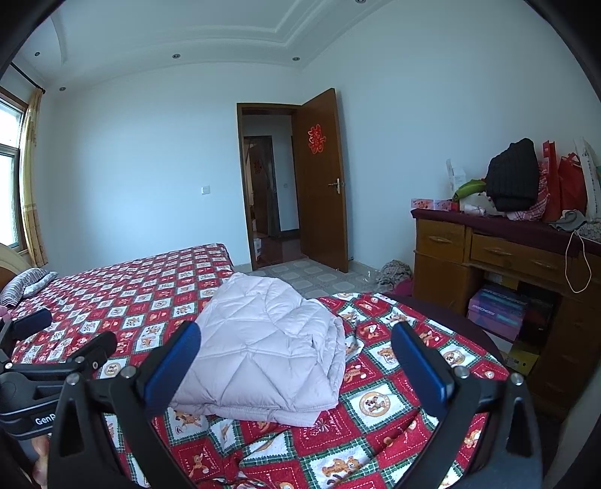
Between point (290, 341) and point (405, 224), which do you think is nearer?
point (290, 341)

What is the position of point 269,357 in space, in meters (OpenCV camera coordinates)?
(-0.044, 0.172, 0.374)

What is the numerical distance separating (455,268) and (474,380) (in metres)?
1.02

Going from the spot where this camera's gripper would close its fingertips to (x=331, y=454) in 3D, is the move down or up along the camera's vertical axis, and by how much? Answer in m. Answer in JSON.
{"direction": "down", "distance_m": 0.201}

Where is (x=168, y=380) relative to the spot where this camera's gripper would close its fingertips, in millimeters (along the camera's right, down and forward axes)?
(-56, 16, -50)

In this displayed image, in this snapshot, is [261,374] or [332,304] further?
[332,304]

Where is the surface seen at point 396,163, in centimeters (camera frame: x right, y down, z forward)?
(79.1, -73.9, 156.9)

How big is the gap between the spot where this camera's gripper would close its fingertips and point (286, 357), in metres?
0.29

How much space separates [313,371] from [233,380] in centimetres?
12.9

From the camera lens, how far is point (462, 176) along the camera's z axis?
991mm

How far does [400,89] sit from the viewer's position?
1.27 meters

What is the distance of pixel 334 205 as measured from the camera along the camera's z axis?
2.27 metres

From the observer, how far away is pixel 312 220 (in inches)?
107.04

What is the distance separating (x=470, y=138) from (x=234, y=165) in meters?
2.22

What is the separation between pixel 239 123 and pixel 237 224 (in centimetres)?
116.8

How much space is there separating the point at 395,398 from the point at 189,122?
8.878 feet

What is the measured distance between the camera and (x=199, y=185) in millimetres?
2215

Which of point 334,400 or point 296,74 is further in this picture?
point 296,74

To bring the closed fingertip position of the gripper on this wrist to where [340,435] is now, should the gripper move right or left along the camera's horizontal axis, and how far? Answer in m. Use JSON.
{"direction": "right", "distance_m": 0.059}

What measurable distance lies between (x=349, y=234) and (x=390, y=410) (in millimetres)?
2144

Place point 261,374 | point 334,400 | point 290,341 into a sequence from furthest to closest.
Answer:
1. point 290,341
2. point 261,374
3. point 334,400

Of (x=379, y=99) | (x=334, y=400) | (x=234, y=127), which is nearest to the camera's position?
(x=334, y=400)

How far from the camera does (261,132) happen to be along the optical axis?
129.27 inches

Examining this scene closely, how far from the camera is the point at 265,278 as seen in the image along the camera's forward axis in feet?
2.02

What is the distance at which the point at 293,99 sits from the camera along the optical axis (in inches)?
94.33

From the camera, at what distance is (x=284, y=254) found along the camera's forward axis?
3291 mm

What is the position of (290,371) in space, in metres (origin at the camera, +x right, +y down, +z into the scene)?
(-0.008, 0.187, 0.349)
